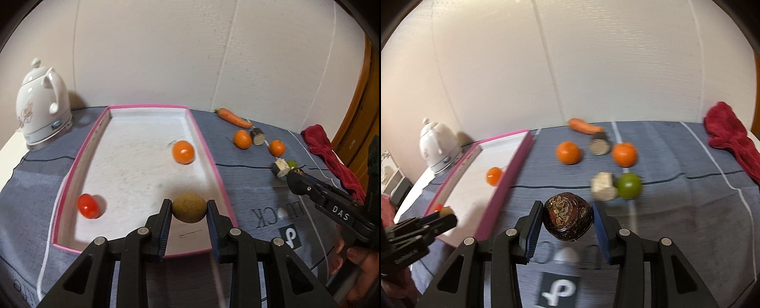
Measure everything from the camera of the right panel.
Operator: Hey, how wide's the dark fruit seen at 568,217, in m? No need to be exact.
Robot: 0.04 m
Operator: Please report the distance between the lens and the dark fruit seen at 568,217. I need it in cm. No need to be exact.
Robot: 10 cm
